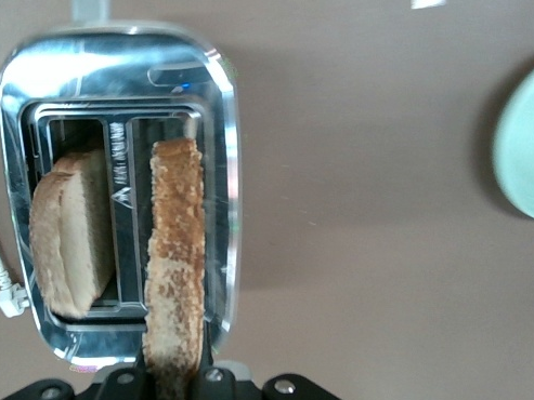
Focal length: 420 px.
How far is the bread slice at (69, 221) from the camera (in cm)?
26.7
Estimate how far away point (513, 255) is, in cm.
49.3
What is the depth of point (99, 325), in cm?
30.3
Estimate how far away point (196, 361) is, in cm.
12.4
